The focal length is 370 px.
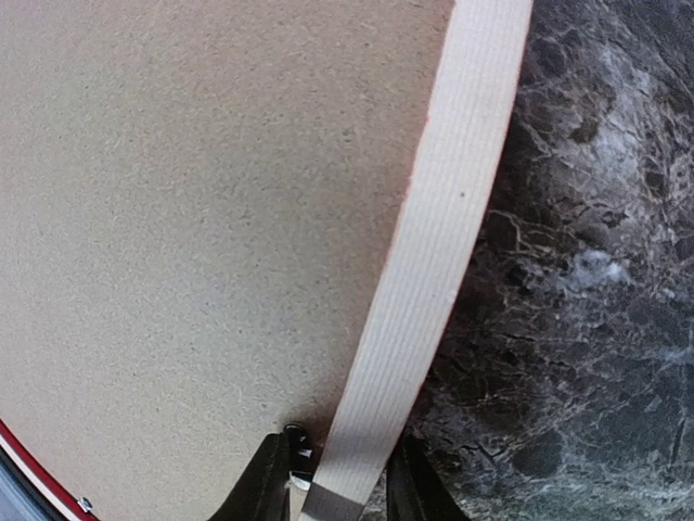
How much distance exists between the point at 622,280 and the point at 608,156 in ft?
0.101

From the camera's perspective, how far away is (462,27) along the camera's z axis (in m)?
0.061

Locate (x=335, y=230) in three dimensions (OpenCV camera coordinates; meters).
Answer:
(0.000, -0.007, 0.089)

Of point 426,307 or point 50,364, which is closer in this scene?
point 426,307

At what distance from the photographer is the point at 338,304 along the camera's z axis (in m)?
0.091

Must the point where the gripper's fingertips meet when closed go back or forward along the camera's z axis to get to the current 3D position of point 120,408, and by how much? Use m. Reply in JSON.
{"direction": "forward", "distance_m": 0.028}

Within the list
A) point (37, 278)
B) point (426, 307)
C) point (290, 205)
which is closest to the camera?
point (426, 307)

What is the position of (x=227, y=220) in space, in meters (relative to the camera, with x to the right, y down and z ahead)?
(-0.029, -0.011, 0.096)

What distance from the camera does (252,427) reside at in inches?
4.12

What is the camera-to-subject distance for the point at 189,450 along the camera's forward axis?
114mm

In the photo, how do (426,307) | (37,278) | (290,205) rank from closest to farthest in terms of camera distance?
1. (426,307)
2. (290,205)
3. (37,278)

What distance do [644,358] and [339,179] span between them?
3.73 inches

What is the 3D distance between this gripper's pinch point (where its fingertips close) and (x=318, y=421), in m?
0.010

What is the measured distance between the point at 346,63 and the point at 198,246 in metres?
0.063

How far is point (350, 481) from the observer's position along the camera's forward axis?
3.16 inches

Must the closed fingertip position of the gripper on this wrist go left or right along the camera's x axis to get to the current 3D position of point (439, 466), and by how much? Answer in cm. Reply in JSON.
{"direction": "right", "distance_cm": 3.0}

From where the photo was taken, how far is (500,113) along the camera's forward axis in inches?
2.41

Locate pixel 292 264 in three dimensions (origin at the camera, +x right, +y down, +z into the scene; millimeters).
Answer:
(-11, 1, 93)

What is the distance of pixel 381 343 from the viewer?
73 millimetres

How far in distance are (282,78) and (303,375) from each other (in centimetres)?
7.8

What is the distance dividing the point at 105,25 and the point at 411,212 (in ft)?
0.426

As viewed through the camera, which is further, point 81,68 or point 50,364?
point 50,364

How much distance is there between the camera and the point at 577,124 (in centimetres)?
7.3

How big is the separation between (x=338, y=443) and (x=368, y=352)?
0.98 inches

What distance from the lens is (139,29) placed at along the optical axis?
3.77 inches

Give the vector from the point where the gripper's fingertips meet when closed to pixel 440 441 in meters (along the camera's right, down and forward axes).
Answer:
(0.029, -0.001, 0.001)
